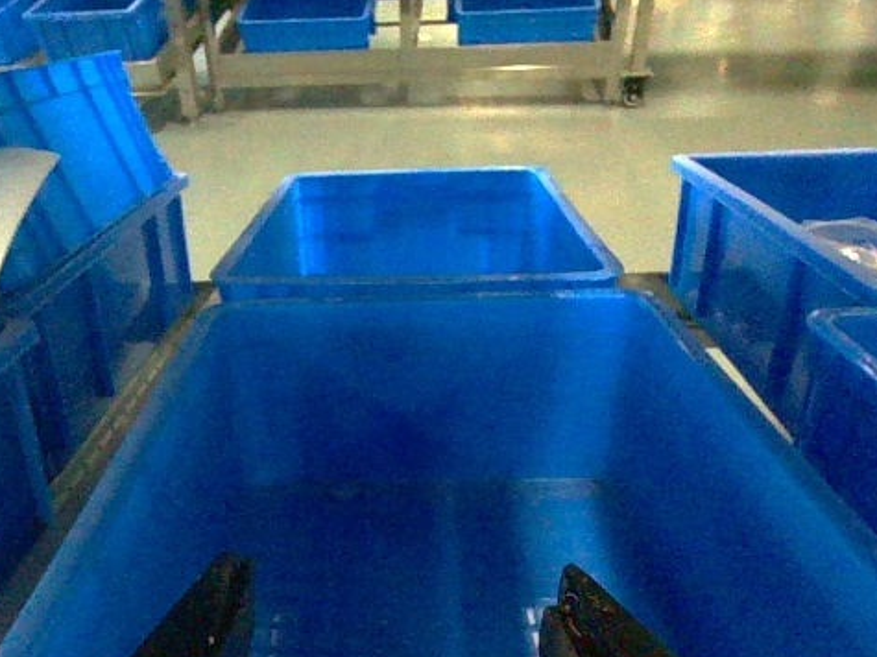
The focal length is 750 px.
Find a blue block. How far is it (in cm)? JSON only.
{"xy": [368, 251], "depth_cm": 96.2}
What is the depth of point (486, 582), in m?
0.498
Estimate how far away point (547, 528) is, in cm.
53.5
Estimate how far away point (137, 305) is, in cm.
81.2
